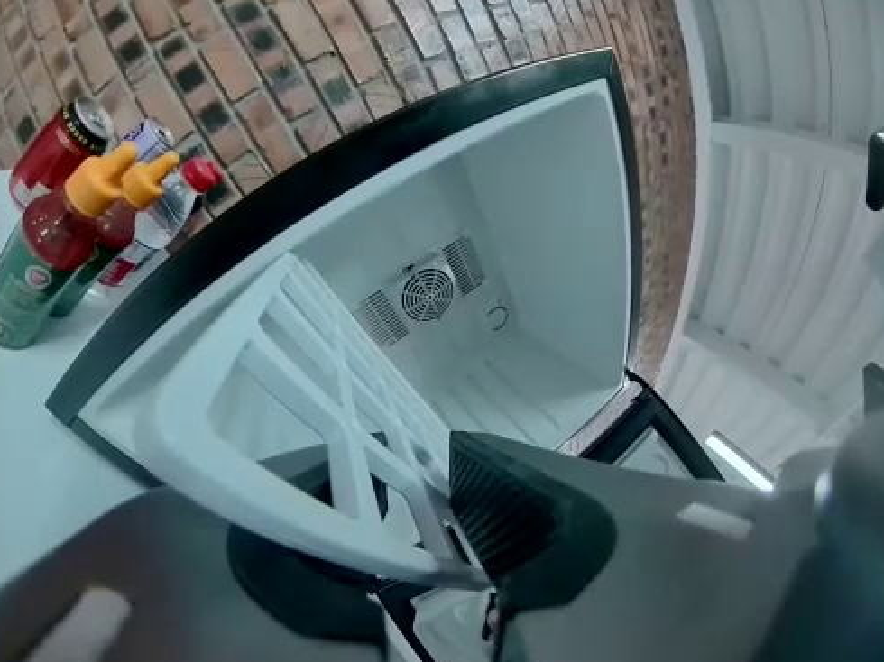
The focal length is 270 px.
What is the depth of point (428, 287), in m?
0.39
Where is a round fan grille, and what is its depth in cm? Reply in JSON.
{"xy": [424, 291], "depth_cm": 38.6}
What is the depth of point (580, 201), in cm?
21.9
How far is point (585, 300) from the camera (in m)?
0.29
